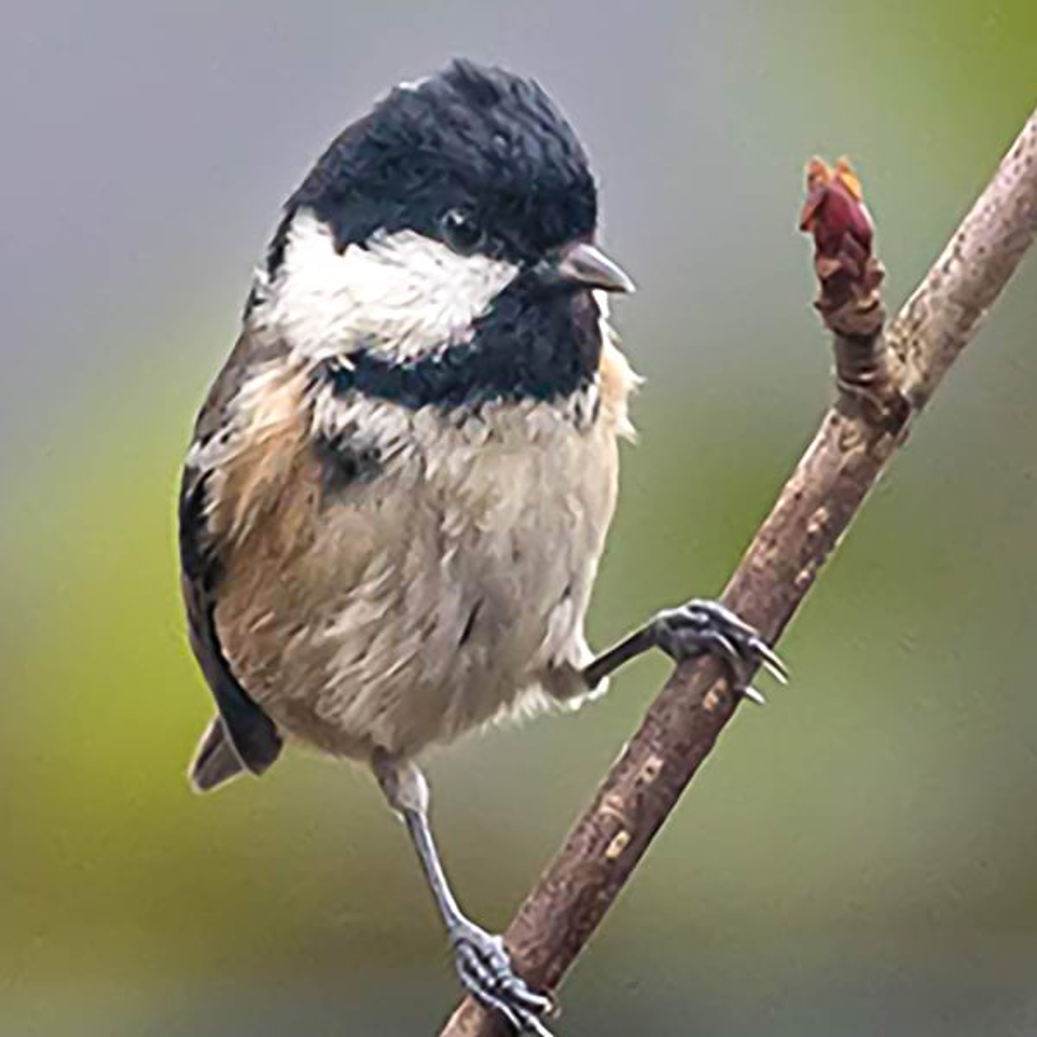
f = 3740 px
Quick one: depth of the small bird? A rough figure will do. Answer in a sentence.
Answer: The camera is 345 mm from the small bird.
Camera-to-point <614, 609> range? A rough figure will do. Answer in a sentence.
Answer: It's 412 mm away.
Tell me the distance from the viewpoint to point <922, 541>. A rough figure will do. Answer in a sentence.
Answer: That's 430 mm.
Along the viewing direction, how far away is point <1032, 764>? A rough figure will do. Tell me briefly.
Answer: Estimated at 436 mm.
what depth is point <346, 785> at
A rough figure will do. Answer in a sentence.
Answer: Point <346, 785> sits about 433 mm away.
